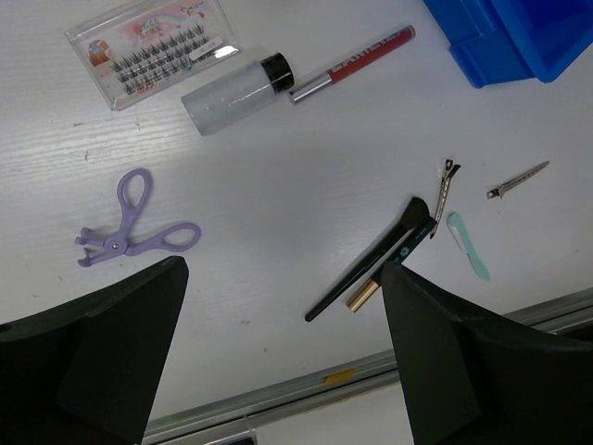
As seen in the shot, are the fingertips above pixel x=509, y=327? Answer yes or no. Yes.
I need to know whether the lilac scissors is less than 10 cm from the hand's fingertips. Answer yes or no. no
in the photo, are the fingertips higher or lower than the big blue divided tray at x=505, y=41 Lower.
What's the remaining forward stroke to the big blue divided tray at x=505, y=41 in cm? Roughly 22.1 cm.
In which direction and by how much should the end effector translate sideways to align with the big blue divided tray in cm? 17.4 cm right.
